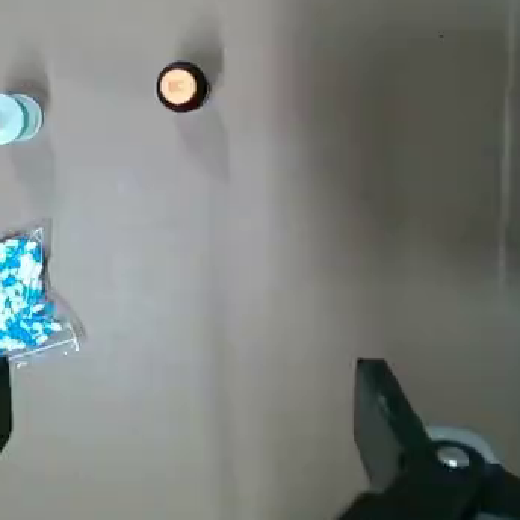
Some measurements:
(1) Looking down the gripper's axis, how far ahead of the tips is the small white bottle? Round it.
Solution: 36 centimeters
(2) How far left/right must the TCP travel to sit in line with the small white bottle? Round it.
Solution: 18 centimeters left
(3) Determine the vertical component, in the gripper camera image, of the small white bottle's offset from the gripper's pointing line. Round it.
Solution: 6 centimeters up
